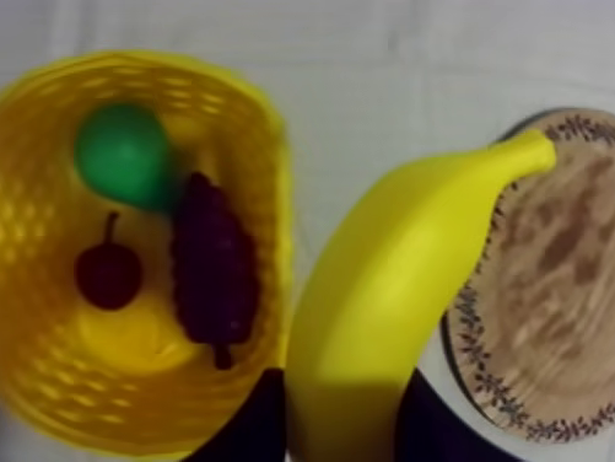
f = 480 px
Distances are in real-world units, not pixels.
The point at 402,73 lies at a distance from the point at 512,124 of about 10.9 centimetres.
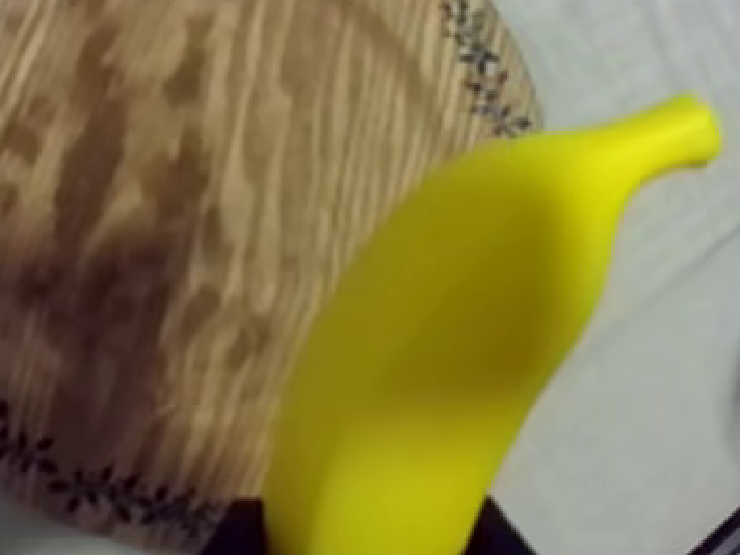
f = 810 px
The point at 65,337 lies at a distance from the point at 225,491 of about 10.1 centimetres.
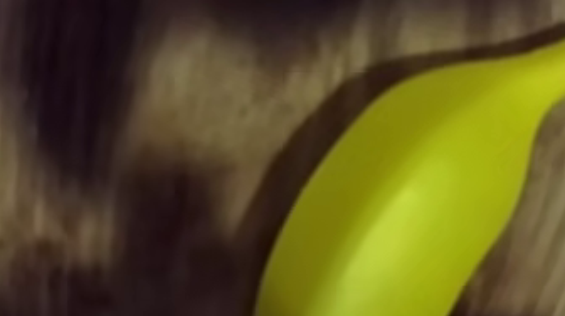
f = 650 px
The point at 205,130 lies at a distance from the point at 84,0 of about 3.5 centimetres.
